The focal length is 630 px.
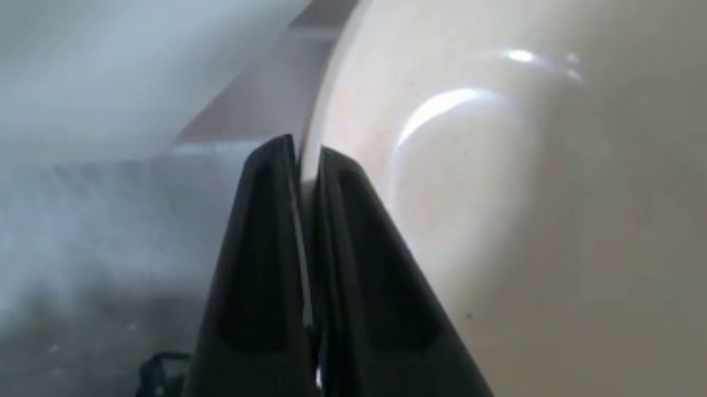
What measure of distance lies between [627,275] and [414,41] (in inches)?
3.38

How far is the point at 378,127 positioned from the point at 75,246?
0.666 metres

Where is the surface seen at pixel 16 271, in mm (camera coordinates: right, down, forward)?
(-393, 85, 676)

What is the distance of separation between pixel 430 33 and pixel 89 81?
336 mm

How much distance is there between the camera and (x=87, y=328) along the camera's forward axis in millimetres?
714

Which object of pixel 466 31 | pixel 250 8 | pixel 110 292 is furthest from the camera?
pixel 110 292

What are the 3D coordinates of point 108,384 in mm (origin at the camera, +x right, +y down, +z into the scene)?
(-296, 224, 718)

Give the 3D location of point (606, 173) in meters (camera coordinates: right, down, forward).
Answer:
(0.066, -0.007, 0.177)

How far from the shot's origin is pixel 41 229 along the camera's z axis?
0.700 meters

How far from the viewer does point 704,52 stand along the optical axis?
0.522 feet

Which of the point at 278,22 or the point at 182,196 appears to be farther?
the point at 182,196

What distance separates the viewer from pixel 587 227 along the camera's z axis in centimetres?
17.9

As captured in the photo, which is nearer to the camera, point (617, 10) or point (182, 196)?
point (617, 10)

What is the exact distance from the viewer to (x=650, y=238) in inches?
6.93

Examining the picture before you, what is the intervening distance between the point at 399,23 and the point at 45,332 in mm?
689

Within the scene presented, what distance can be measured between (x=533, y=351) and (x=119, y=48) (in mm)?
310

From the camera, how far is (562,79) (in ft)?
0.564

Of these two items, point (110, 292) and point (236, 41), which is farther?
point (110, 292)

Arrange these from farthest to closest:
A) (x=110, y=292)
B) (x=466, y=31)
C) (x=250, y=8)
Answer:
1. (x=110, y=292)
2. (x=250, y=8)
3. (x=466, y=31)

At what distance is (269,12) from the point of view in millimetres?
383

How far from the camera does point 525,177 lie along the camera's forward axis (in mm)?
176

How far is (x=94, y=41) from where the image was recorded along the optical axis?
355 millimetres

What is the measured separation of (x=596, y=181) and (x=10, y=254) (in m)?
0.683
